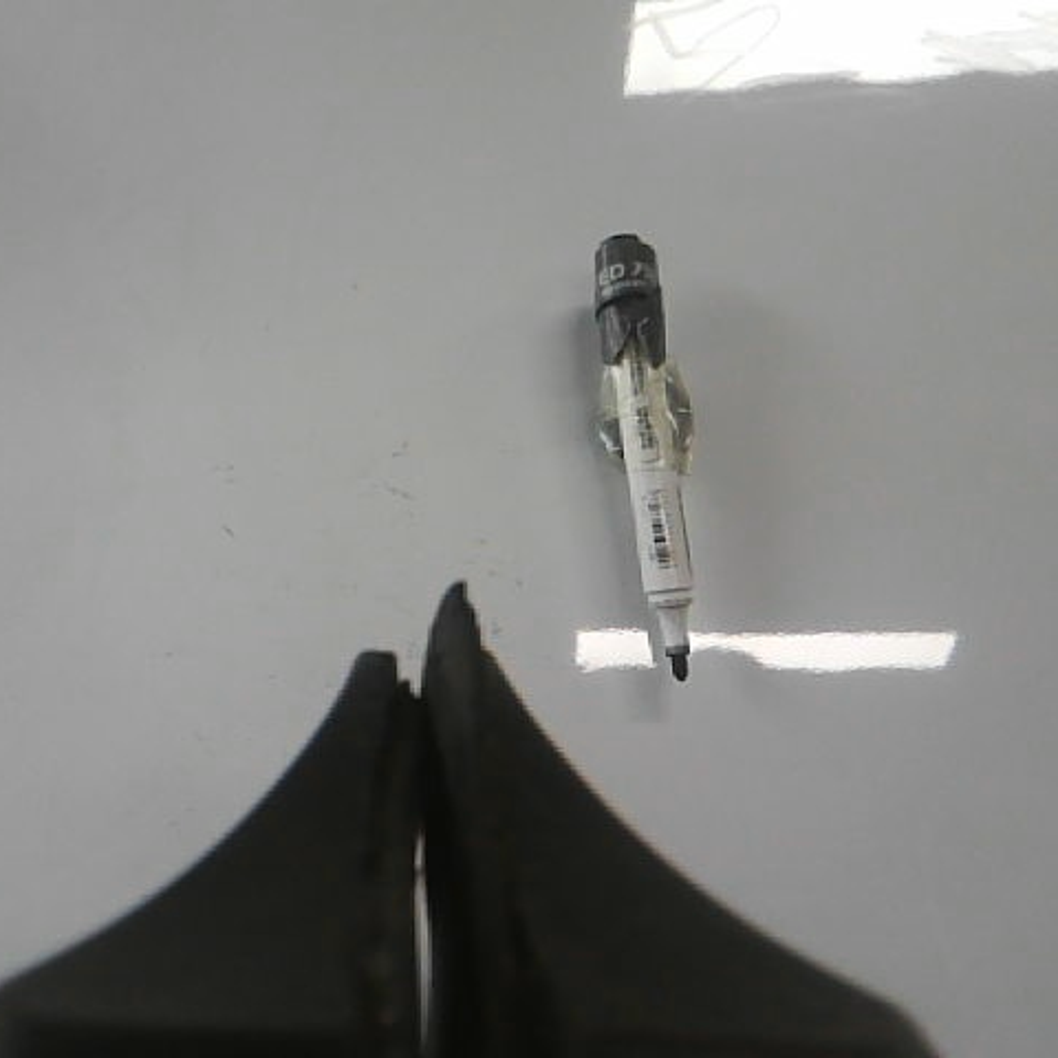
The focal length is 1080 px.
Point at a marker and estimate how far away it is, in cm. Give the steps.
Pixel: (644, 406)
Endpoints: (638, 238), (653, 608)
Size in pixels = sqrt((653 - 638)^2 + (608 - 238)^2) = 370 px
Physical size: about 11.4 cm
Depth = focal length * physical size / size in pixels = 1080 * 11.4 / 370 = 33.3 cm
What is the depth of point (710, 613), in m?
0.339
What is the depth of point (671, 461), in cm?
32.8
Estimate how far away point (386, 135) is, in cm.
38.1
